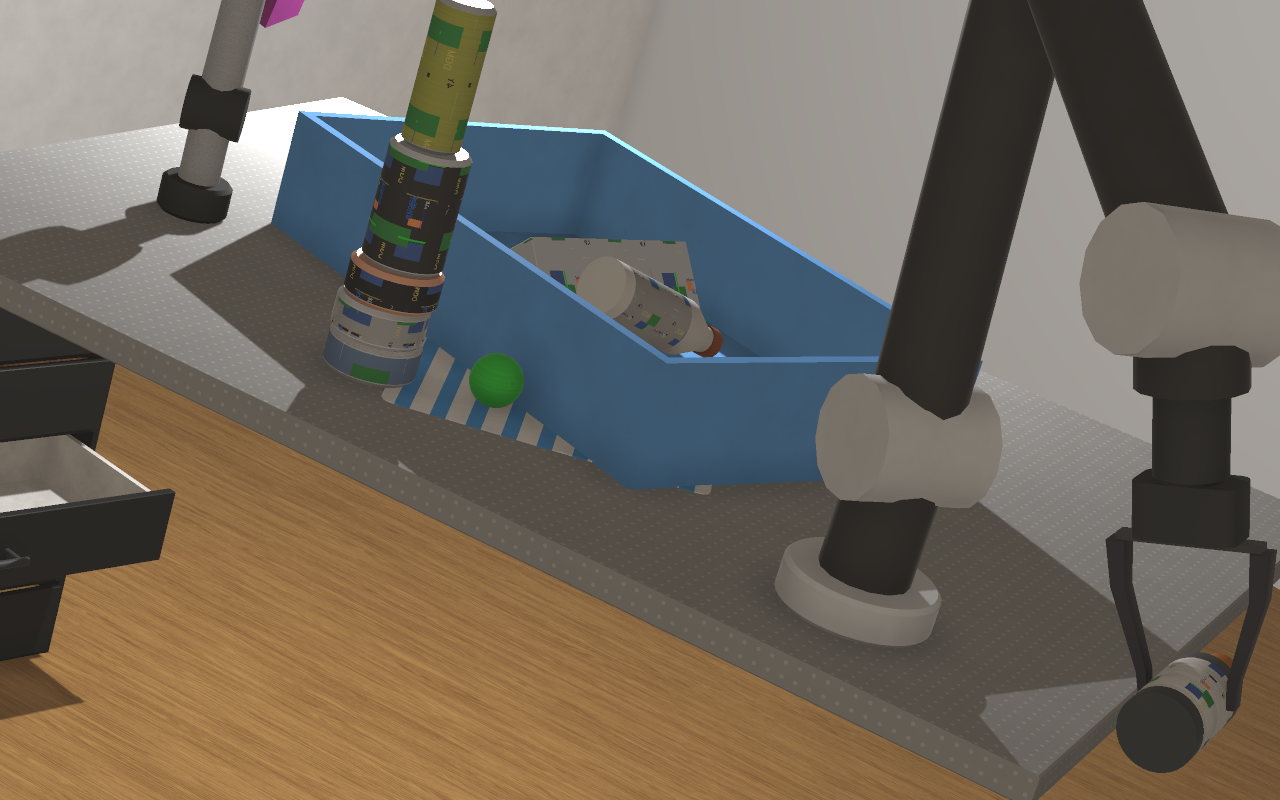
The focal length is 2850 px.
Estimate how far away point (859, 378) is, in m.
2.263
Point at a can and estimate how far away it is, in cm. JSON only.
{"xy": [448, 75], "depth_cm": 242.7}
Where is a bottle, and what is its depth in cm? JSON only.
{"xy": [1176, 712], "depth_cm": 191.3}
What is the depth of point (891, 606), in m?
2.282
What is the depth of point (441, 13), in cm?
241.6
